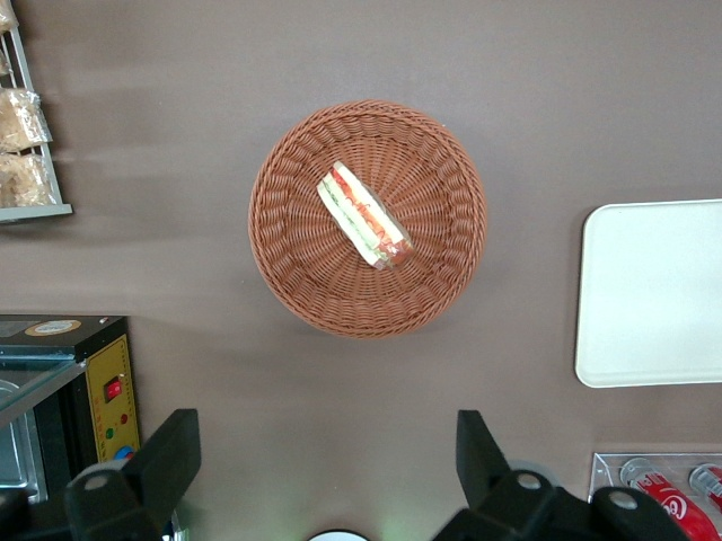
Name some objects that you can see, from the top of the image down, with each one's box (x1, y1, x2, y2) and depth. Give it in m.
1. brown wicker basket: [249, 100, 486, 338], 0.565 m
2. packaged bread: [0, 154, 56, 207], 0.537 m
3. packaged bread: [317, 161, 414, 269], 0.477 m
4. white tray: [576, 199, 722, 388], 0.616 m
5. red soda can: [620, 458, 720, 541], 0.660 m

